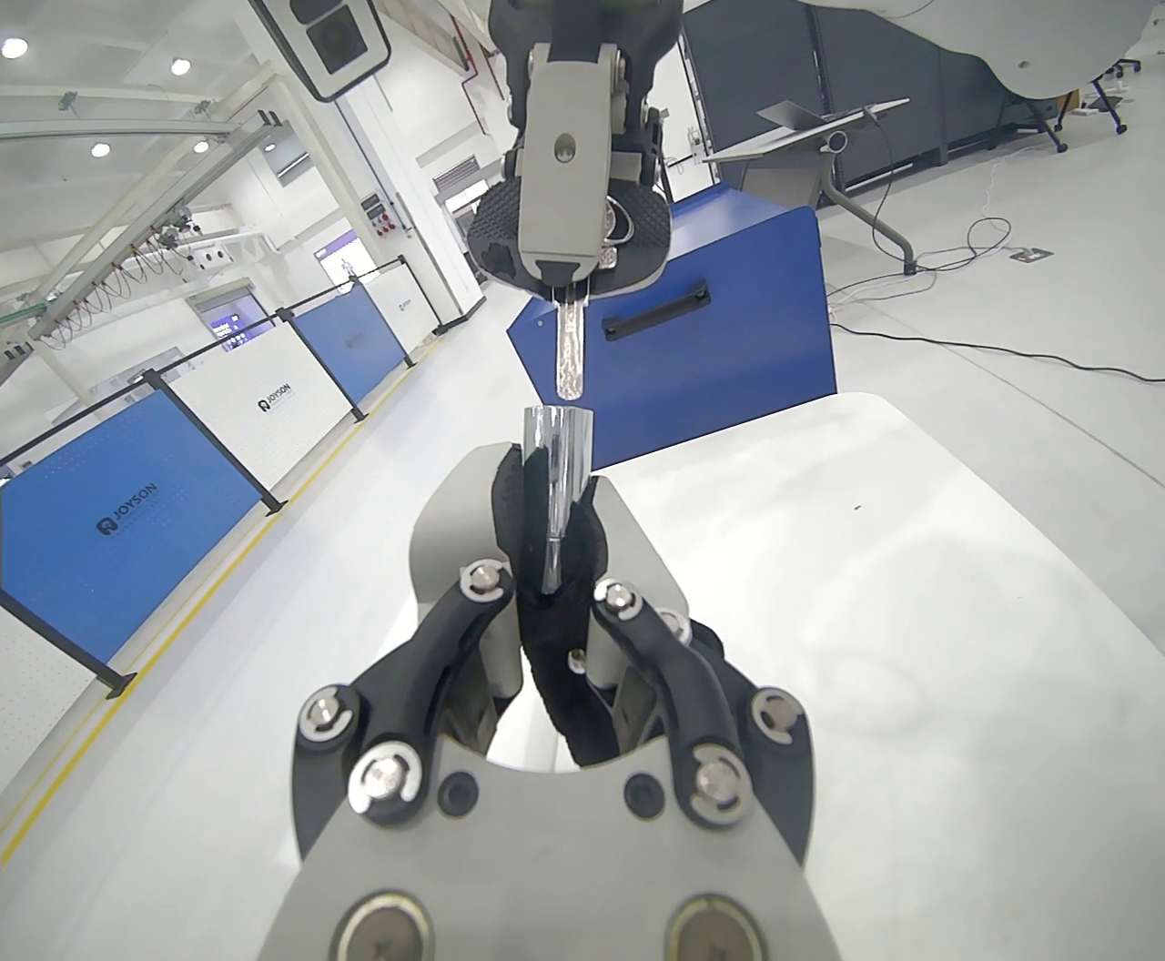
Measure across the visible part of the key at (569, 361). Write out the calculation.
Physical size ≈ 2.8 cm
Edge pixels: (569, 400), (570, 303)
Apparent size = sqrt((570 - 569)^2 + (400 - 303)^2) = 97 px
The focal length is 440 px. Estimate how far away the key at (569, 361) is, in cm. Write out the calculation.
Distance = focal length * physical size / apparent size = 440 * 2.8 / 97 = 12.7 cm
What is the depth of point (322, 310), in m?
4.22
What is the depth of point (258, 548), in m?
2.80
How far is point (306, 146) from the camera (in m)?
4.36
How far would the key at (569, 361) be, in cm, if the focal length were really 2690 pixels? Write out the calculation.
Distance = focal length * physical size / apparent size = 2690 * 2.8 / 97 = 77.6 cm
